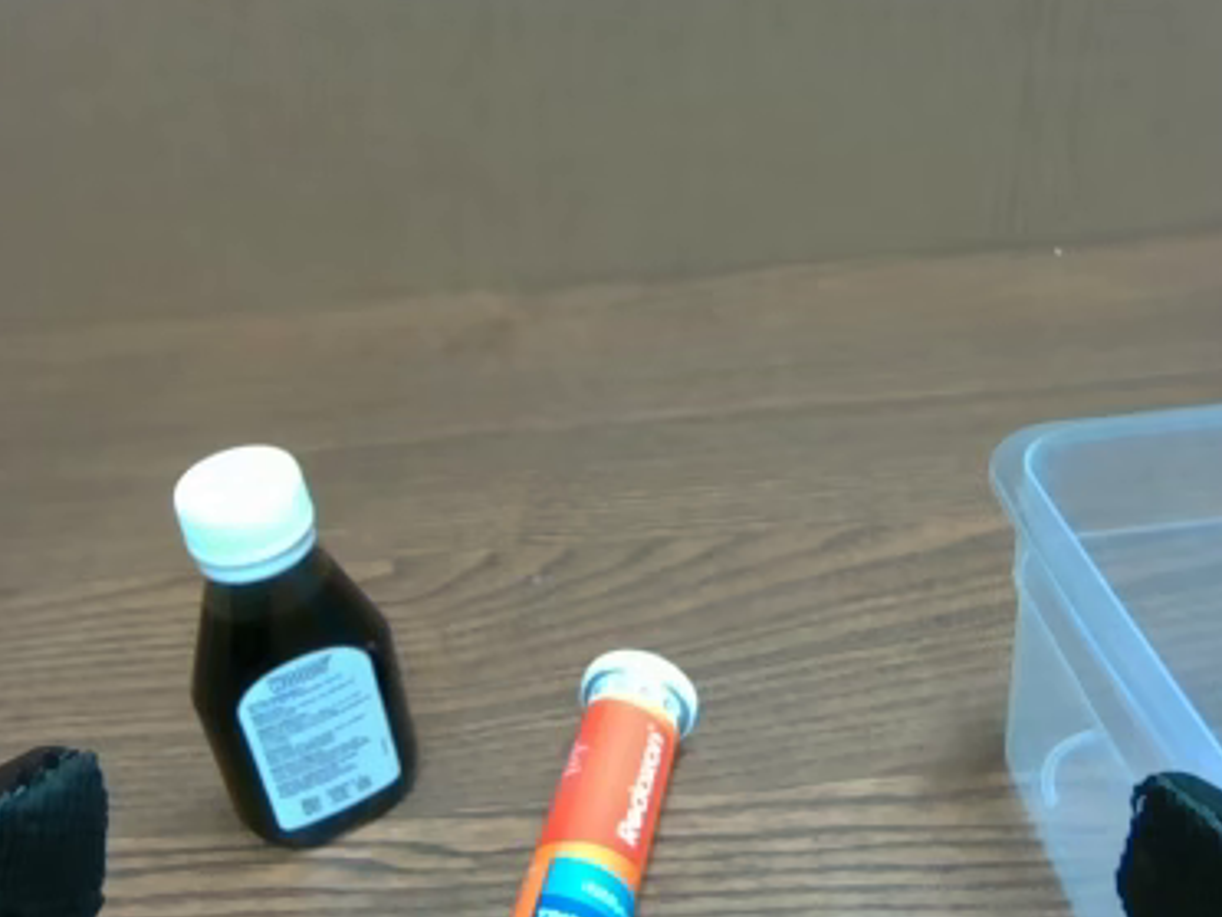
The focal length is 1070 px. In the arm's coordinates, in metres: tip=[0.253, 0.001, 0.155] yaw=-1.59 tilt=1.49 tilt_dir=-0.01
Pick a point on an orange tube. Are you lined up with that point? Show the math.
Orange tube: at (576, 912)
Going straight down, the gripper lands: below the image
Offset right in the image: about -0.017 m
Offset up in the image: about 0.086 m
Image right, in the arm's axes = (cos(yaw), sin(yaw)) = (cos(-1.59), sin(-1.59)) = (-0.019, -1.000)
Image up, in the arm's axes = (-sin(yaw), cos(yaw)) = (1.000, -0.019)
Move = offset right * image right + offset up * image up = -0.017 * (-0.019, -1.000) + 0.086 * (1.000, -0.019) = (0.086, 0.015) m
Goal = tip + move = (0.253, 0.001) + (0.086, 0.015) = (0.339, 0.016) m
Distance to move = sqrt(0.086^2 + 0.015^2) = 0.087 m
Lined up (within 0.02 m)? 0.087 >= 0.02, so no
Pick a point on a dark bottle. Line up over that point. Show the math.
Dark bottle: at (297, 678)
Going straight down, the gripper lands: below the image
Offset right in the image: about -0.087 m
Offset up in the image: about 0.132 m
Image right, in the arm's axes = (cos(yaw), sin(yaw)) = (cos(-1.59), sin(-1.59)) = (-0.019, -1.000)
Image up, in the arm's axes = (-sin(yaw), cos(yaw)) = (1.000, -0.019)
Move = offset right * image right + offset up * image up = -0.087 * (-0.019, -1.000) + 0.132 * (1.000, -0.019) = (0.134, 0.084) m
Goal = tip + move = (0.253, 0.001) + (0.134, 0.084) = (0.387, 0.085) m
Distance to move = sqrt(0.134^2 + 0.084^2) = 0.158 m
Lined up before the move (within 0.02 m)? 0.158 >= 0.02, so no
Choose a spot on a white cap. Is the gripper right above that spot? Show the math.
White cap: at (248, 511)
Going straight down, the gripper lands: below the image
Offset right in the image: about -0.091 m
Offset up in the image: about 0.141 m
Image right, in the arm's axes = (cos(yaw), sin(yaw)) = (cos(-1.59), sin(-1.59)) = (-0.019, -1.000)
Image up, in the arm's axes = (-sin(yaw), cos(yaw)) = (1.000, -0.019)
Move = offset right * image right + offset up * image up = -0.091 * (-0.019, -1.000) + 0.141 * (1.000, -0.019) = (0.143, 0.088) m
Goal = tip + move = (0.253, 0.001) + (0.143, 0.088) = (0.396, 0.089) m
Distance to move = sqrt(0.143^2 + 0.088^2) = 0.168 m
Lined up (within 0.02 m)? 0.168 >= 0.02, so no
